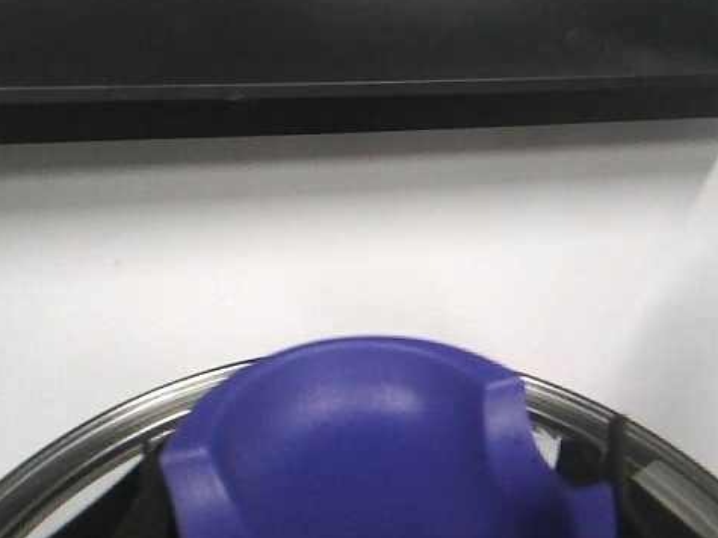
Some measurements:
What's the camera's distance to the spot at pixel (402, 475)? 4.6 inches or so.
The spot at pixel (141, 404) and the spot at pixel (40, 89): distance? About 6.5 inches, straight-line.
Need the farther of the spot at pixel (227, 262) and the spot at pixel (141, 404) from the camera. I'd go with the spot at pixel (227, 262).
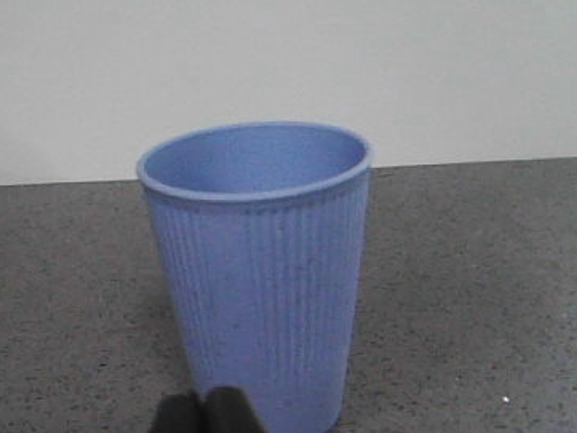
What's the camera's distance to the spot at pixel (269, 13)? 20.7 inches or so.
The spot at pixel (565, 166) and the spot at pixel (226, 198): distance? About 14.4 inches, straight-line.
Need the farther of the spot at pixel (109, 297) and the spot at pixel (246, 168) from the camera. I'd go with the spot at pixel (109, 297).
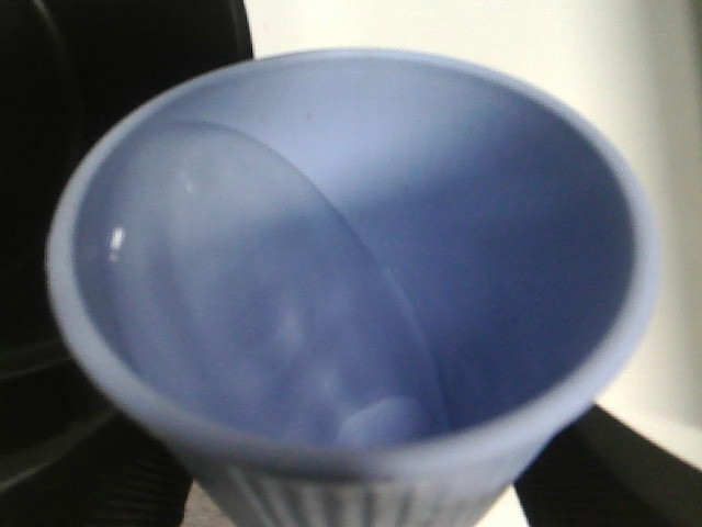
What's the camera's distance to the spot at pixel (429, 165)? 4.6 inches or so.
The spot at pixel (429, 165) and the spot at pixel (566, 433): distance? About 2.4 inches, straight-line.
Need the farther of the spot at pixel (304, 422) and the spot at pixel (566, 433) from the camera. I'd go with the spot at pixel (304, 422).
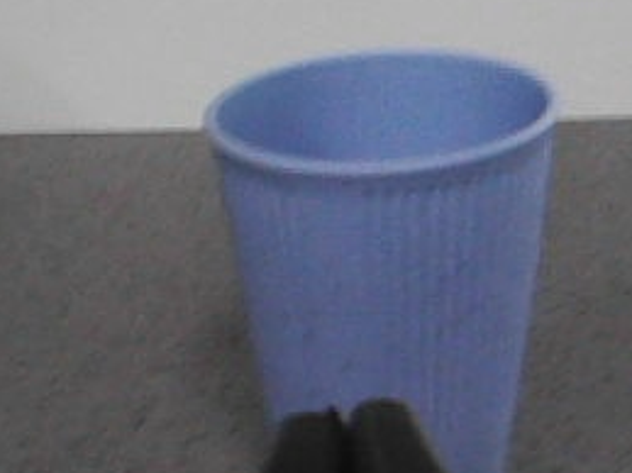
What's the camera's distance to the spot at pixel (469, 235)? 9.8 inches or so.
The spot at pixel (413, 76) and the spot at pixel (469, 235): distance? About 2.9 inches, straight-line.
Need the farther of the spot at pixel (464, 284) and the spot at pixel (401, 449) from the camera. I'd go with the spot at pixel (464, 284).
